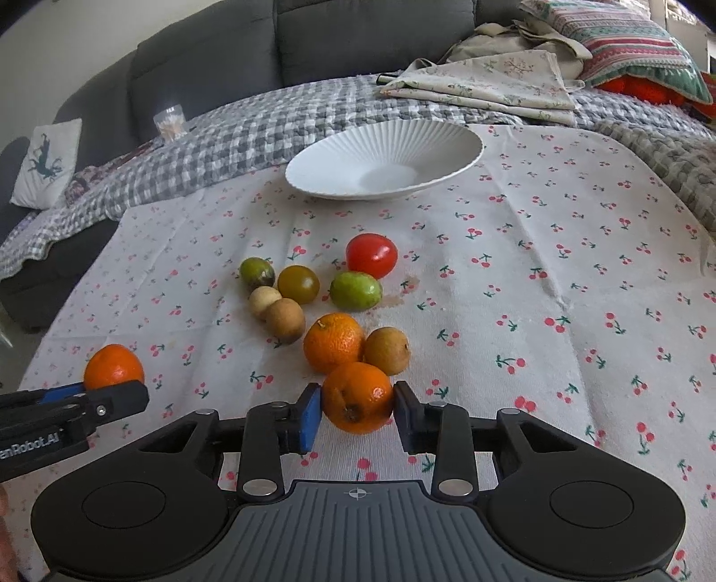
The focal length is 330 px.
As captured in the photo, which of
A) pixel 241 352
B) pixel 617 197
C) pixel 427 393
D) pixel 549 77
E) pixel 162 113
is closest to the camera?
pixel 427 393

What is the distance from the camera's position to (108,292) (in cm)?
33.4

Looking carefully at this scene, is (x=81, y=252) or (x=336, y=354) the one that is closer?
(x=336, y=354)

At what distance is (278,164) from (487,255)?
0.340 meters

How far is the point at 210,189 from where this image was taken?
18.10 inches

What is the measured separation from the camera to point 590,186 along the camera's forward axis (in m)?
0.269

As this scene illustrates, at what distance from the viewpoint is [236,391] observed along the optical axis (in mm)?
202

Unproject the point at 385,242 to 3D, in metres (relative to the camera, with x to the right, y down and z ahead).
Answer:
(0.020, -0.048, 0.239)

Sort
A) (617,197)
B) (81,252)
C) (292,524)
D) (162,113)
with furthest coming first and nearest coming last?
(162,113), (81,252), (617,197), (292,524)

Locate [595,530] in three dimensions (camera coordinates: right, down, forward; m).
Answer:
(0.040, 0.038, 0.037)

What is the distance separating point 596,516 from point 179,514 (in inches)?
2.92

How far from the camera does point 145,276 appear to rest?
337 mm

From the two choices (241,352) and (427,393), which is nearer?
(427,393)

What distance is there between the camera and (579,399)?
0.149 metres

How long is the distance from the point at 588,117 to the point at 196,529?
1.956 ft

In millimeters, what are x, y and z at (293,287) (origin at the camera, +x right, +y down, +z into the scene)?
(-47, -16, 236)

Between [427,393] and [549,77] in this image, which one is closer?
[427,393]

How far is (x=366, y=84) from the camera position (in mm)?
610

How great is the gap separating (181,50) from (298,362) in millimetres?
1174

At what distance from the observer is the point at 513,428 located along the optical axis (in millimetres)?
76

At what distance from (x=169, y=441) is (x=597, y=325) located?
0.229 metres

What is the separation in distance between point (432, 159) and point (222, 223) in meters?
0.259

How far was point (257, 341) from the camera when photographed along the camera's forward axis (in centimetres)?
22.6
